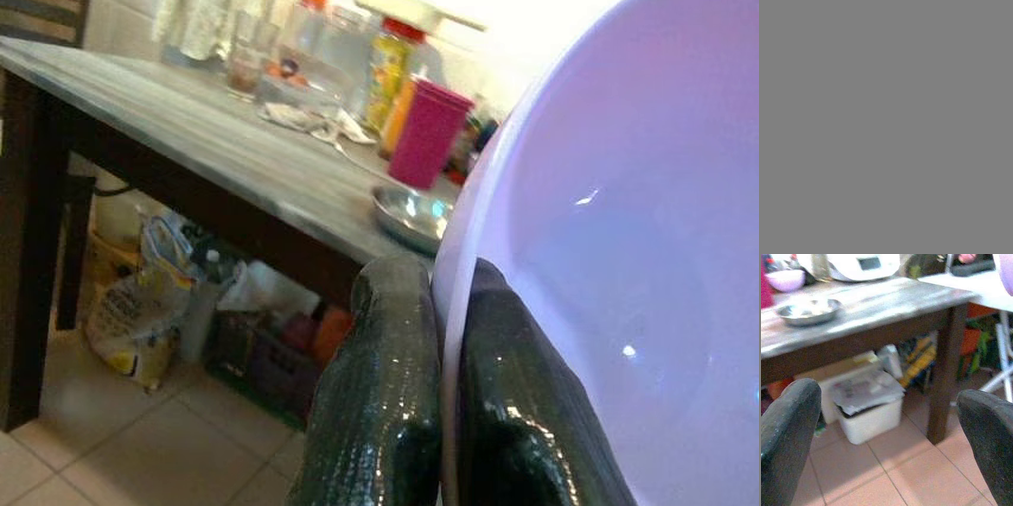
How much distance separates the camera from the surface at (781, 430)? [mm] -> 61 mm
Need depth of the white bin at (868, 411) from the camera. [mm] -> 982 mm
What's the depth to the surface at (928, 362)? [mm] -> 1098 mm
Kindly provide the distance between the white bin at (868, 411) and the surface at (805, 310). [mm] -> 571 mm
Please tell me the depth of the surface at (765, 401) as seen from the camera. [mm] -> 985 mm
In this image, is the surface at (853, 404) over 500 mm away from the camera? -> yep
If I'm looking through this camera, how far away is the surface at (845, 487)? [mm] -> 889 mm
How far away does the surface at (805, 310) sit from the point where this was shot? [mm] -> 529 mm
